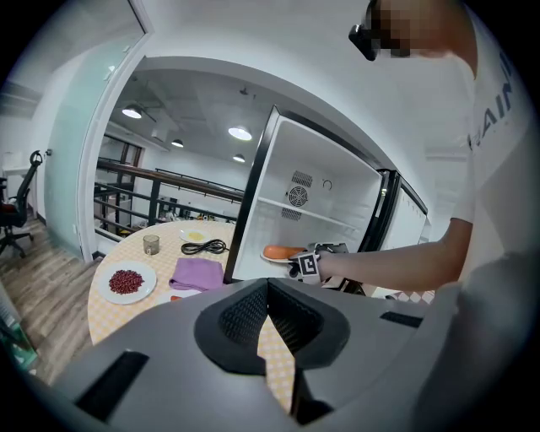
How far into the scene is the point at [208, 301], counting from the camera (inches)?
2.5
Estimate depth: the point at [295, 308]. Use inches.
2.8
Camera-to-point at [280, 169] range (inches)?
17.6
